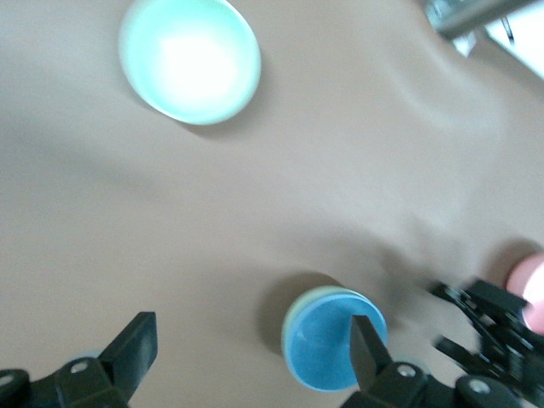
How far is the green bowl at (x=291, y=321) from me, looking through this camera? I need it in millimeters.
~401 mm
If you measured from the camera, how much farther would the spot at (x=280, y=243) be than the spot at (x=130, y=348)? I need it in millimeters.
~322 mm
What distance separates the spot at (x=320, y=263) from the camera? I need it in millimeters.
~460 mm
